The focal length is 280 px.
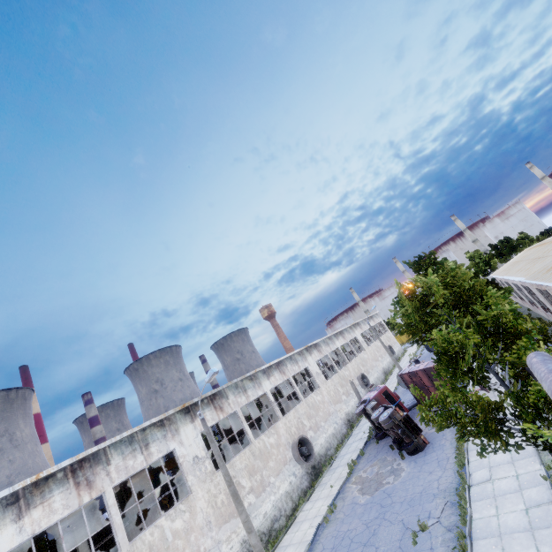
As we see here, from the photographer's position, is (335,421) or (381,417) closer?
(381,417)

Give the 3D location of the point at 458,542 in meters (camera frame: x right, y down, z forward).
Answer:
(6.75, 9.88, 10.43)

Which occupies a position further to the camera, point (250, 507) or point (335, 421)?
point (335, 421)

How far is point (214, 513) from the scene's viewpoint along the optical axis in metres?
16.6

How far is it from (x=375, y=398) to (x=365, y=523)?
1096cm

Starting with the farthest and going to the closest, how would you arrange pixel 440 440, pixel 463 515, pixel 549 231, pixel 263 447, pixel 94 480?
pixel 549 231 → pixel 263 447 → pixel 440 440 → pixel 94 480 → pixel 463 515

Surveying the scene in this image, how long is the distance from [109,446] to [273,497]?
11783 millimetres

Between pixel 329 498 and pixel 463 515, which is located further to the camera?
pixel 329 498

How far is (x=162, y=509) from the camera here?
99.1ft

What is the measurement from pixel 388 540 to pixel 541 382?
1147 centimetres

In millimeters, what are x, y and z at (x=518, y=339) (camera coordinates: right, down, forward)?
(7324, 1943, 8533)

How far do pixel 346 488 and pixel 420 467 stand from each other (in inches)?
220

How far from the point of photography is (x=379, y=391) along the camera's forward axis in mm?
24751

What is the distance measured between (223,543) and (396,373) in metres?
36.8

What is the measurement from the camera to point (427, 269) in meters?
10.1

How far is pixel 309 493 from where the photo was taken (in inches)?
839

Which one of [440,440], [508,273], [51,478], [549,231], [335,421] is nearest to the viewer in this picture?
[51,478]

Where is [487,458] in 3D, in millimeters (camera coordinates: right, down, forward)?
(10358, 8976, 13817)

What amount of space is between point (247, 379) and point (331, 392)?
12.5m

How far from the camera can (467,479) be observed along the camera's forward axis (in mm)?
13080

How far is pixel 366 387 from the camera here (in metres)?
37.8

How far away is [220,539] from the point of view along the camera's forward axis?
1604 cm

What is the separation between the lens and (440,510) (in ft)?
40.7
